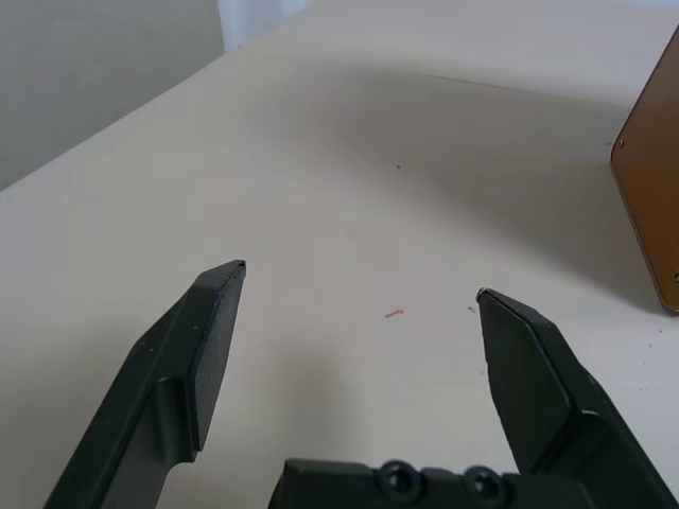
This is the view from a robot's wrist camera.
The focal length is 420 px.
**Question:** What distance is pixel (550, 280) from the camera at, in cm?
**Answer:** approximately 20.1 cm

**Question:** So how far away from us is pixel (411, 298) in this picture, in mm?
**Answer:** approximately 192 mm

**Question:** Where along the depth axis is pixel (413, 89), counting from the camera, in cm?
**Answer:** approximately 35.2 cm

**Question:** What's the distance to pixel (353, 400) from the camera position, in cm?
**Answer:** approximately 15.3 cm

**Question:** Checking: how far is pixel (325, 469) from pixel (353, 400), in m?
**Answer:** approximately 0.095 m

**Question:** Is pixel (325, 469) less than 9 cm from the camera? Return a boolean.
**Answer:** true

